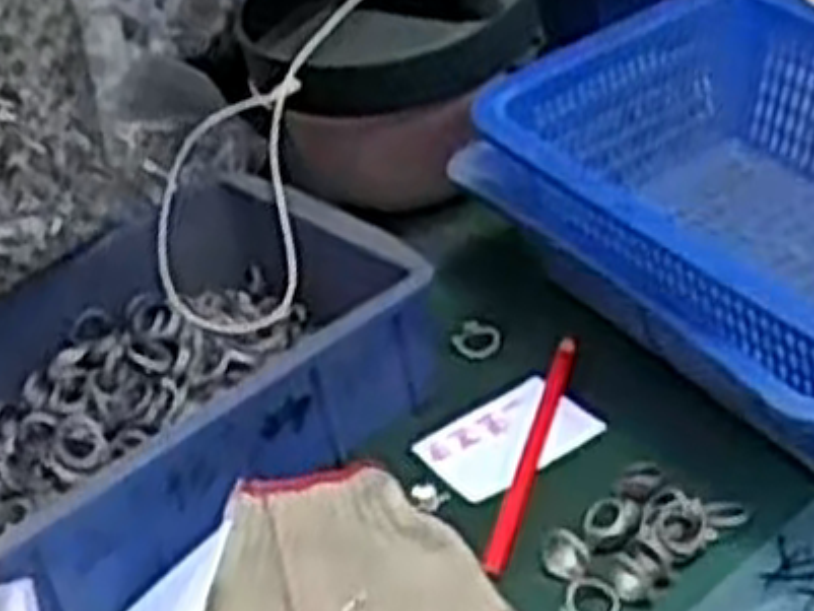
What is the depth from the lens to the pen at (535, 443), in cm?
71.5
